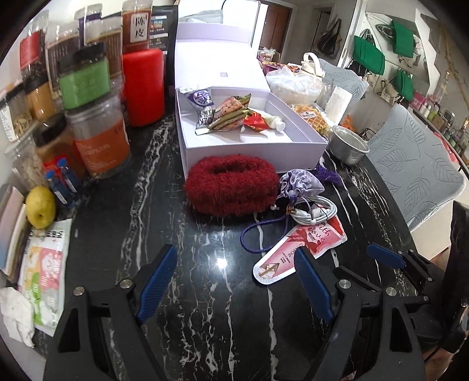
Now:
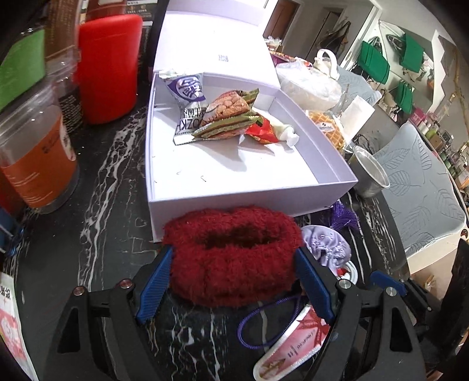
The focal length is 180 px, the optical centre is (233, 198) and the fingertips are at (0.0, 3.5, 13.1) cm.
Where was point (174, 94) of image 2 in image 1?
[192, 103]
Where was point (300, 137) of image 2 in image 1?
[286, 124]
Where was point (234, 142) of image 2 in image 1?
[237, 131]
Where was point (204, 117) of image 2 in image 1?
[214, 116]
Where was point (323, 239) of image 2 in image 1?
[294, 172]
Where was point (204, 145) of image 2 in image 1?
[216, 134]
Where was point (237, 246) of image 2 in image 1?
[233, 171]
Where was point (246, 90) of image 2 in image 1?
[242, 95]
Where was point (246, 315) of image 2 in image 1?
[247, 228]
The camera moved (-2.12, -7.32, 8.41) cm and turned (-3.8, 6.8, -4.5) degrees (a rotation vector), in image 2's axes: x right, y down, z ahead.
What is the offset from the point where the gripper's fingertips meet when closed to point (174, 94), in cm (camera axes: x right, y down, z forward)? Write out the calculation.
Same point in image 1: (192, 103)
Lens distortion: too large to triangulate
Depth: about 19.7 cm
Right of the camera: about -7.7 cm
Down from the camera: about -13.5 cm
From the fingertips = (right, down, depth) - fingertips = (-7.7, -13.5, 19.7) - (0.0, 3.5, 13.1) = (-7.7, -17.0, 6.6) cm
Between the fingers? no
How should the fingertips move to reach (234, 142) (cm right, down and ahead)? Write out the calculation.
Same point in image 1: (237, 131)
Lens distortion: too large to triangulate
Depth: about 22.9 cm
Right of the camera: about 0.1 cm
Down from the camera: about -7.3 cm
From the fingertips = (right, down, depth) - fingertips = (0.1, -7.3, 22.9) - (0.0, 3.5, 13.1) = (0.1, -10.8, 9.8) cm
Between the fingers? no
